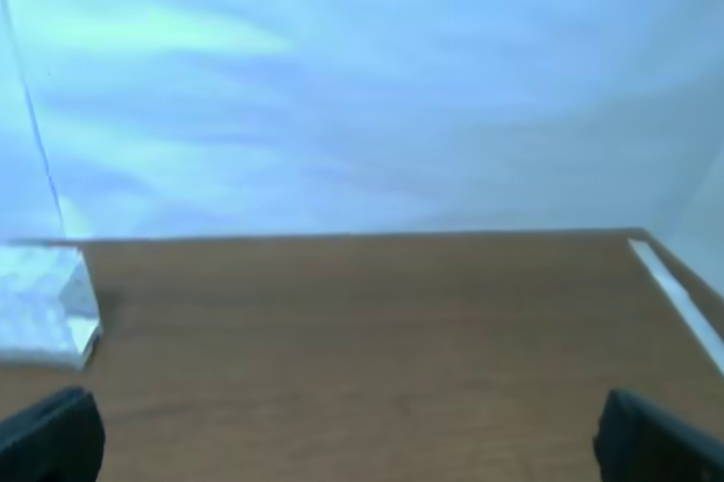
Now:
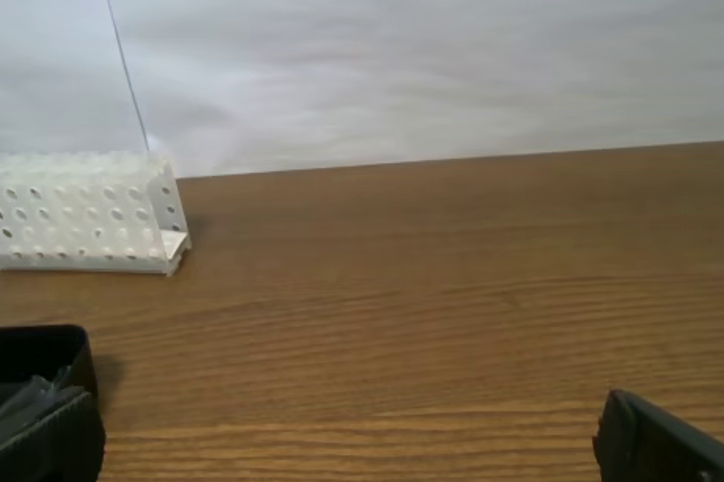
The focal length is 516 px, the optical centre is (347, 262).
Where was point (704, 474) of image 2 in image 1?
on the gripper
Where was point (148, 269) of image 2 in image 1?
[57, 362]
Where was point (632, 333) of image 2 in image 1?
[500, 445]
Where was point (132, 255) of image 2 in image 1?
[40, 349]
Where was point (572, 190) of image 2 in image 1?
[466, 280]
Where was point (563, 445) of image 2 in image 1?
out of view
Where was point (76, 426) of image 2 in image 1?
on the gripper
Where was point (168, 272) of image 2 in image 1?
[79, 365]
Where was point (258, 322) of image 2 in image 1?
[168, 429]
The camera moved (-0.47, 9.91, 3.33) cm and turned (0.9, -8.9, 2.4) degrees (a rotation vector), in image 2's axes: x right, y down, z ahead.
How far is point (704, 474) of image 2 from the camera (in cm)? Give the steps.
Match in image 1: it moves with the camera, so can't triangulate
Depth by eye ~ 7.1 cm
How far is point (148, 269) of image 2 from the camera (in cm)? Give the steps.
Match in image 1: (57, 362)
Lens distortion: small
With the camera's turn undone = (57, 362) rotated by (-0.9, 8.9, -2.4) degrees = (158, 373)
Parallax in y = 373 - 269 = 104 px
Pixels from centre = 373 - 262 = 111 px
Depth = (focal length * move down - pixels from centre * move ahead) / parallax = (516 * 9.91 - 111 * 3.33) / 104 = (5113.56 - 369.63) / 104 = 4743.93 / 104 = 45.6 cm
